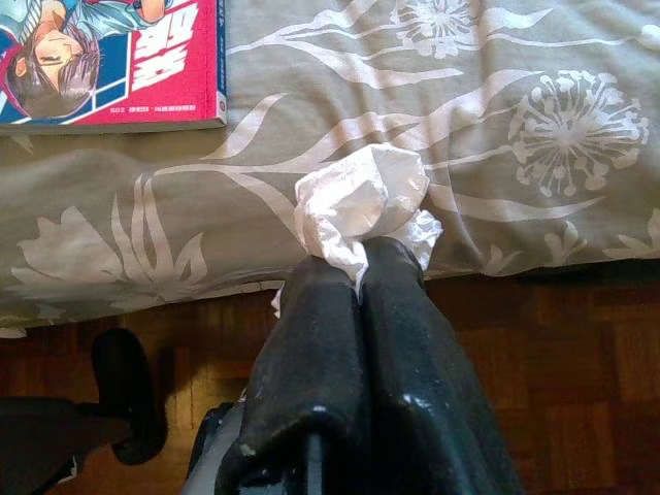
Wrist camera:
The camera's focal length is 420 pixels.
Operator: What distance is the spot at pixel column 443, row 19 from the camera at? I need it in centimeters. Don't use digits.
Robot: twenty-seven centimetres
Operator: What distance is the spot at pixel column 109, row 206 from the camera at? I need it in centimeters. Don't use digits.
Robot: twenty-seven centimetres
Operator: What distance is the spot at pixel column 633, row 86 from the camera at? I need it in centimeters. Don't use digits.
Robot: twenty-seven centimetres
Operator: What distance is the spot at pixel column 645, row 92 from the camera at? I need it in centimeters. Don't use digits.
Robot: twenty-seven centimetres
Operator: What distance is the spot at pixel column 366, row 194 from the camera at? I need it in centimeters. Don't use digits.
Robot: nine centimetres
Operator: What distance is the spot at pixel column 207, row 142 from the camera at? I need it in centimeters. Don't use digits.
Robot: twenty-six centimetres
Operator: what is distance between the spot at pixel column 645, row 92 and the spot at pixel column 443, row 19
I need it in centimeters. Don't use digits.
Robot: fourteen centimetres
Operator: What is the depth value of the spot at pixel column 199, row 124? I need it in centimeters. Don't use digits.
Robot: twenty-five centimetres
